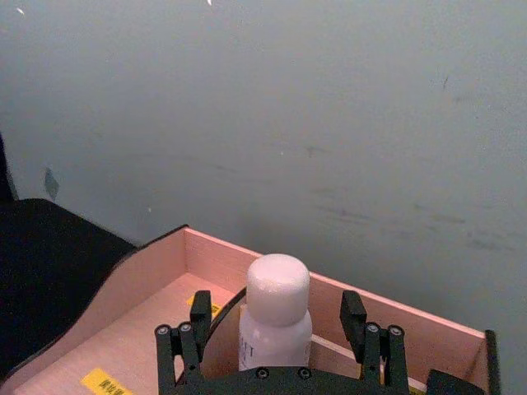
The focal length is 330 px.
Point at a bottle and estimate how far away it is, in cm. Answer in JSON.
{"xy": [275, 321], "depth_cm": 17.4}
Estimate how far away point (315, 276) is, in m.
0.268
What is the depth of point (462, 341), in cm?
21.7
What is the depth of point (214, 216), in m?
0.434
